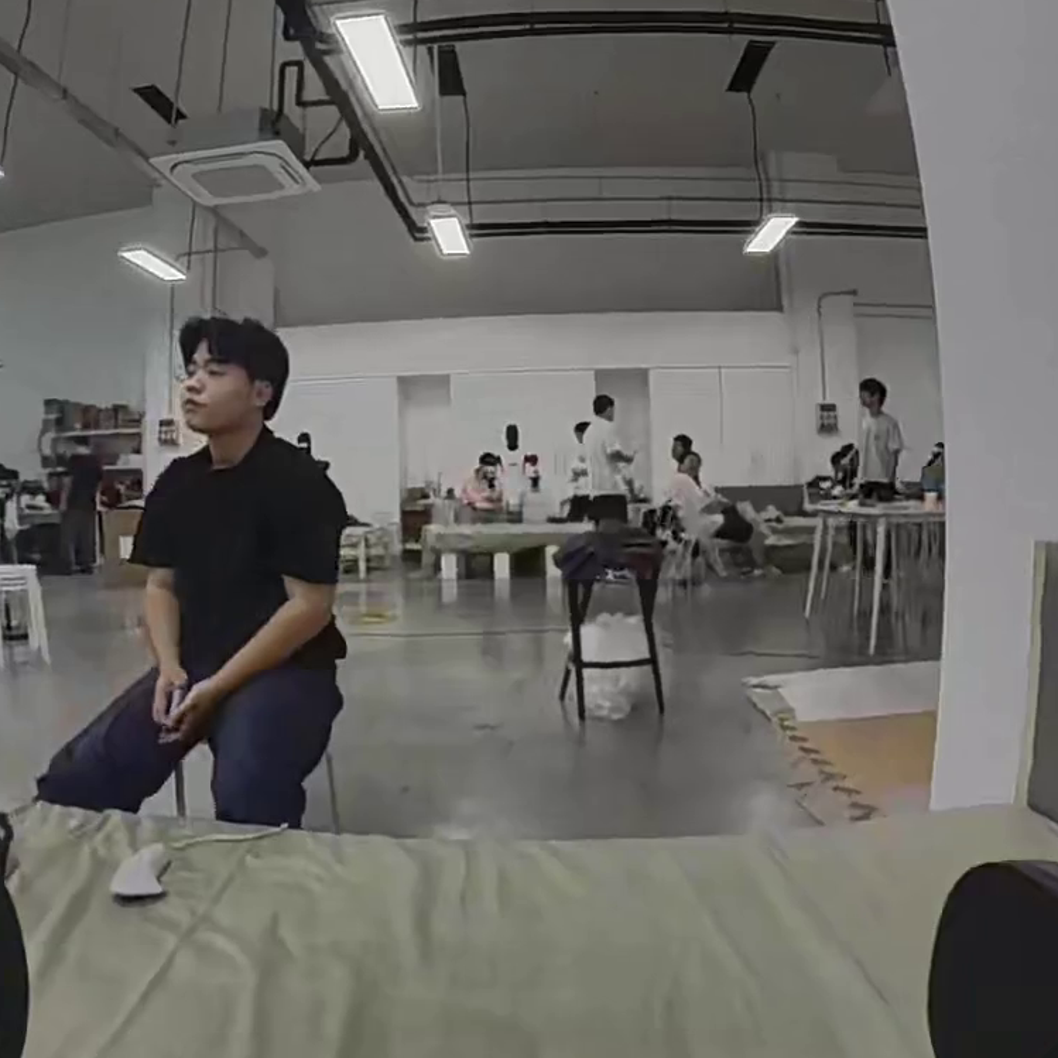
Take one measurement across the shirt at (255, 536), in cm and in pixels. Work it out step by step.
Real size ≈ 37.5 cm
Edges: (175, 575), (340, 497)
Size in pixels = √((340 − 175)² + (575 − 497)²) = 183 px
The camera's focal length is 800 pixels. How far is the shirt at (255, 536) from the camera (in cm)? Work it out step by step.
Depth = focal length × real size / size in pixels = 800 × 37.5 / 183 = 163.9 cm
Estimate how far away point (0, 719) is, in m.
2.967
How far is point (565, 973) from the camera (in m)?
0.699
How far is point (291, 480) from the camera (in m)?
1.595
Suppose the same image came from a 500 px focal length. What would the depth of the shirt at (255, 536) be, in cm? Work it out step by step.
Depth = focal length × real size / size in pixels = 500 × 37.5 / 183 = 102.5 cm
